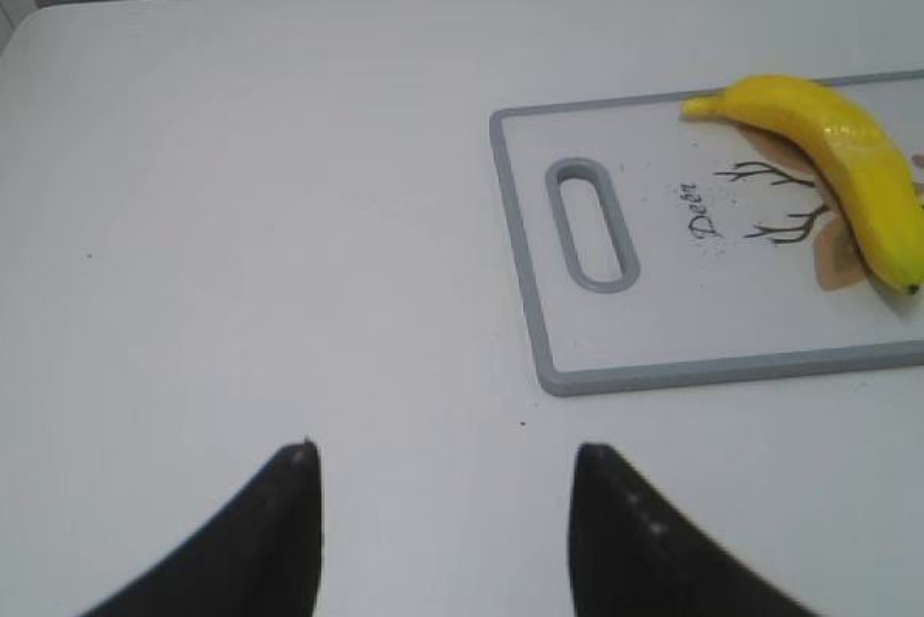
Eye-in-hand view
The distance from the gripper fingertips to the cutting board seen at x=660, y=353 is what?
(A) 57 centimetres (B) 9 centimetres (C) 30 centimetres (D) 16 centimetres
C

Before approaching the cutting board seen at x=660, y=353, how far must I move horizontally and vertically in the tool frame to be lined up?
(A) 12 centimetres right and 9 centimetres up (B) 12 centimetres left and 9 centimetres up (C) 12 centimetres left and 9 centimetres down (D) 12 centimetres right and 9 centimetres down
D

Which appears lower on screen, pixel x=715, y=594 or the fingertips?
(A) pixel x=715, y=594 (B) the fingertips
A

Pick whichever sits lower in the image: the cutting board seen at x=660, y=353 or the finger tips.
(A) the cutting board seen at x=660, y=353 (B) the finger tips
B

